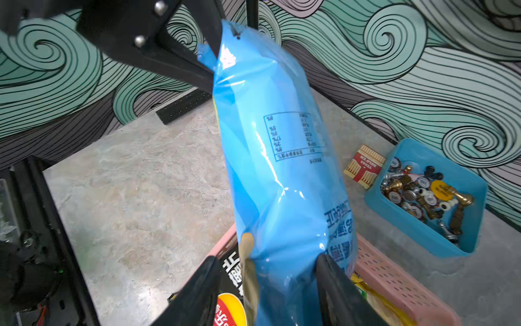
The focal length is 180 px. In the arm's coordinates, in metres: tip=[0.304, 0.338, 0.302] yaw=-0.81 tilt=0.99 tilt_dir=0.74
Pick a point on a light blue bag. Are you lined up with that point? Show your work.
Light blue bag: pixel (288, 188)
Where the gripper would land if lowered straight down: (266, 265)
Offset right in the picture: about 0.011 m
Offset up in the picture: about 0.031 m
Picture right, in the arm's axes = (cos(yaw), sin(yaw)) = (cos(-0.81), sin(-0.81)) = (0.689, -0.724)
Picture up, in the arm's axes = (-sin(yaw), cos(yaw)) = (0.724, 0.689)
Move = offset right * picture right + offset up * picture up = 0.011 * (0.689, -0.724) + 0.031 * (0.724, 0.689) = (0.030, 0.013) m
Target = tip + move = (0.304, 0.338) + (0.030, 0.013) = (0.334, 0.351) m
Length of the move = sqrt(0.030^2 + 0.013^2) = 0.033 m
Lined up (within 0.02 m)? 0.033 >= 0.02, so no
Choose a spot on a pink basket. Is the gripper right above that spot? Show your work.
Pink basket: pixel (382, 274)
Where the gripper would land if lowered straight down: (266, 265)
Offset right in the picture: about 0.219 m
Offset up in the picture: about 0.000 m
Picture right, in the arm's axes = (cos(yaw), sin(yaw)) = (cos(-0.81), sin(-0.81)) = (0.689, -0.724)
Picture up, in the arm's axes = (-sin(yaw), cos(yaw)) = (0.724, 0.689)
Move = offset right * picture right + offset up * picture up = 0.219 * (0.689, -0.724) + 0.000 * (0.724, 0.689) = (0.151, -0.159) m
Target = tip + move = (0.304, 0.338) + (0.151, -0.159) = (0.455, 0.179) m
Length of the move = sqrt(0.151^2 + (-0.159)^2) = 0.219 m
Lined up (within 0.02 m)? 0.219 >= 0.02, so no
